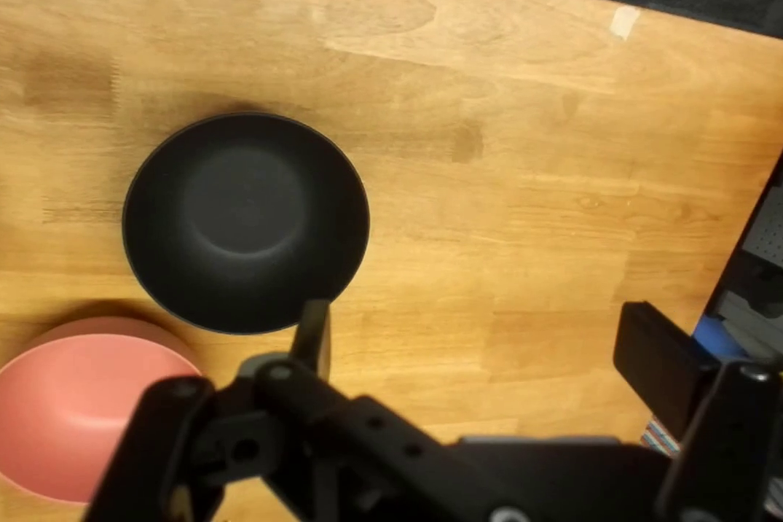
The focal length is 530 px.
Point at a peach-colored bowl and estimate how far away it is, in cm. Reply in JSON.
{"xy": [58, 402], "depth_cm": 46.3}
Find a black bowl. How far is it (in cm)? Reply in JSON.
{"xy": [245, 220], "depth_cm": 43.6}
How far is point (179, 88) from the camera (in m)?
0.38
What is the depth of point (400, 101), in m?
0.43
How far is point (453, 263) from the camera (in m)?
0.52
